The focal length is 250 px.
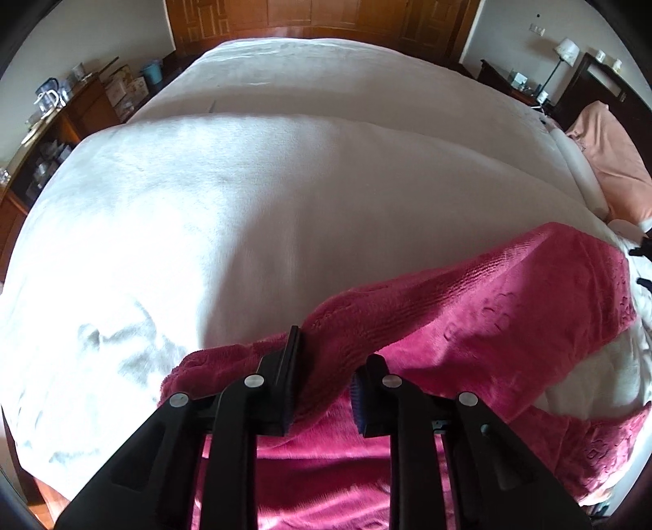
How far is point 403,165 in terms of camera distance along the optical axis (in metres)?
0.266

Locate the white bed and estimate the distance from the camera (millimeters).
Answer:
(245,204), 239 millimeters

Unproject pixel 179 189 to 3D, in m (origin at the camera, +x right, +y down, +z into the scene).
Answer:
(-0.165, -0.090, 0.241)

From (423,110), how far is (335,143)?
0.531m

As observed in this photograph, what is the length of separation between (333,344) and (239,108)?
2.087 feet

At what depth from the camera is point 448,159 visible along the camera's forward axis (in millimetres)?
277

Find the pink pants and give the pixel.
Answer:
[469,322]

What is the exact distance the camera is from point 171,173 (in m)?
0.247

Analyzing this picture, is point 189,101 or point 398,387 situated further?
point 189,101

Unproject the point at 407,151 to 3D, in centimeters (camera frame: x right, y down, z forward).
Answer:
(10.5, -14.7, 27.5)

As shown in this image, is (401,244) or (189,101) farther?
(189,101)

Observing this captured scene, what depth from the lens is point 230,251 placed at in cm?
22.6

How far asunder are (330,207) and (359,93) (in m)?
0.573

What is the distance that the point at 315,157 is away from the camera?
262 millimetres

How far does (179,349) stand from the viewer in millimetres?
208

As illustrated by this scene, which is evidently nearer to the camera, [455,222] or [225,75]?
[455,222]

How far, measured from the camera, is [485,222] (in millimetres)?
250

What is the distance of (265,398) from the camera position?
0.067m

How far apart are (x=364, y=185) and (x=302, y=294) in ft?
0.434
